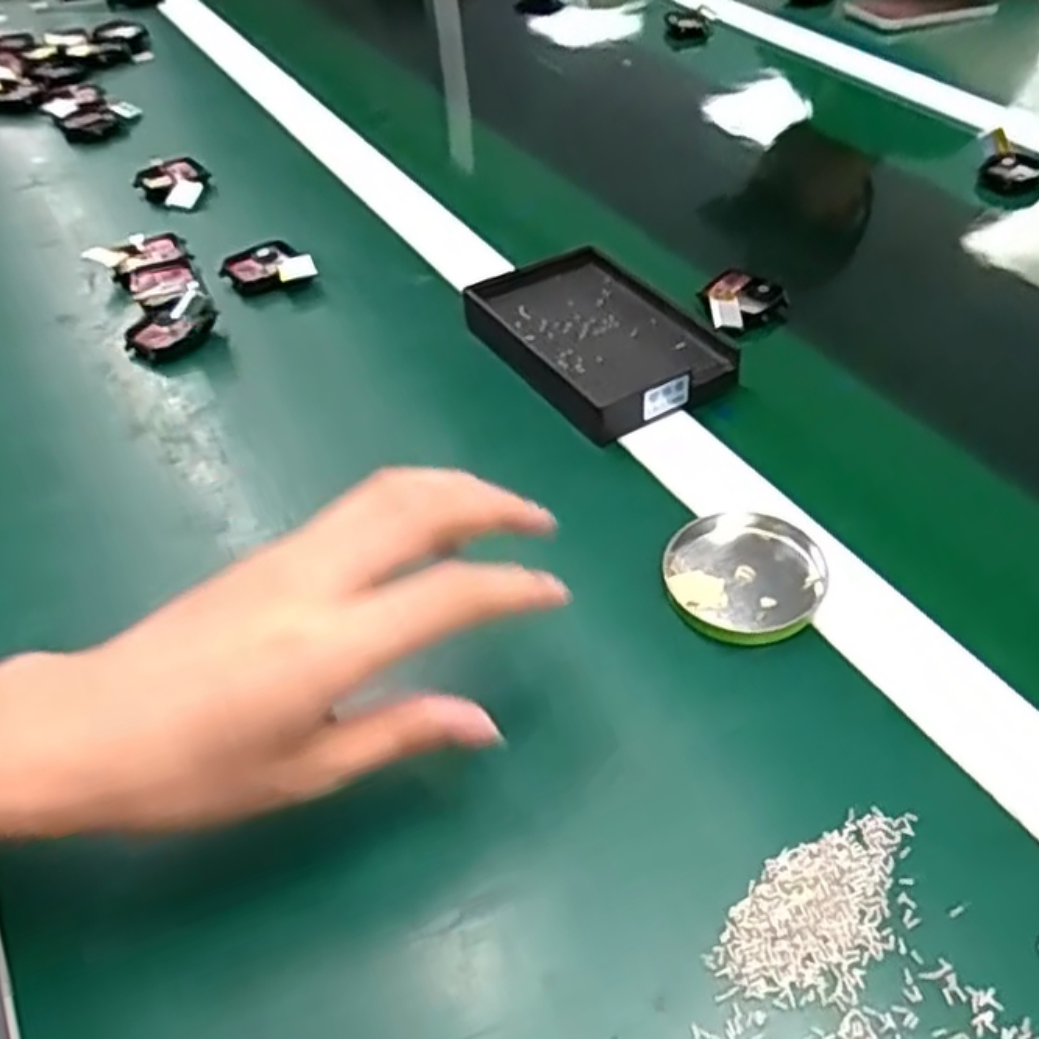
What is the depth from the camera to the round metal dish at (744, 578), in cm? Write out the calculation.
Opposite edges: (662, 578), (829, 578)
Real size across the line of sight ≈ 6.9 cm
Size in the image = 829 - 662 = 167 px
Focal length ≈ 940 px
Distance from the camera = focal length · real size / size in the image = 940 · 6.9 / 167 = 38.8 cm
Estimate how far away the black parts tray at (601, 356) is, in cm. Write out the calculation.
Opposite edges: (462, 294), (736, 381)
Real size across the line of sight ≈ 15.4 cm
Size in the image = √((736 - 462)² + (381 - 294)²) = 287 px
Distance from the camera = focal length · real size / size in the image = 940 · 15.4 / 287 = 50.4 cm
